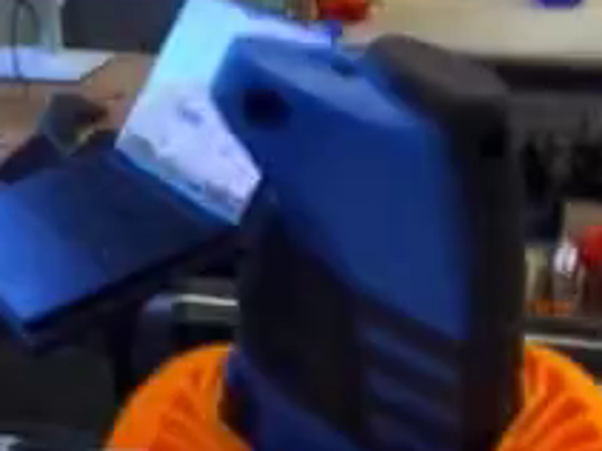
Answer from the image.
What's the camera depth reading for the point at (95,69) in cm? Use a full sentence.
The distance between the lens and the point at (95,69) is 198.9 cm.
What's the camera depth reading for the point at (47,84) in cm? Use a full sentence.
The distance between the lens and the point at (47,84) is 192.6 cm.
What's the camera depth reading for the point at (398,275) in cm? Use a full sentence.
The distance between the lens and the point at (398,275) is 15.9 cm.
